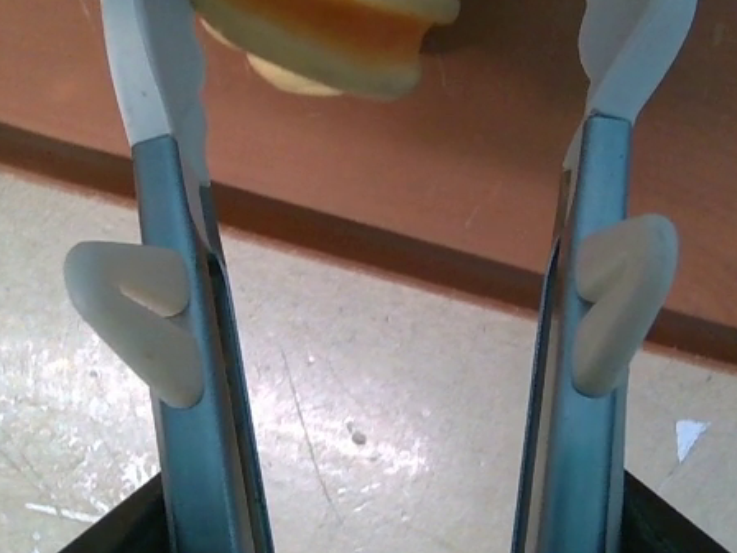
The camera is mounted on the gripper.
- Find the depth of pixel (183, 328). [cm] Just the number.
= 8.2
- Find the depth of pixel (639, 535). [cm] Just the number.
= 7.6
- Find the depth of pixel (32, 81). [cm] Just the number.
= 16.5
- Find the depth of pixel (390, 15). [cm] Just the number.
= 11.6
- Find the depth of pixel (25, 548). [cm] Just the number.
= 20.7
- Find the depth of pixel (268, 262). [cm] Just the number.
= 17.9
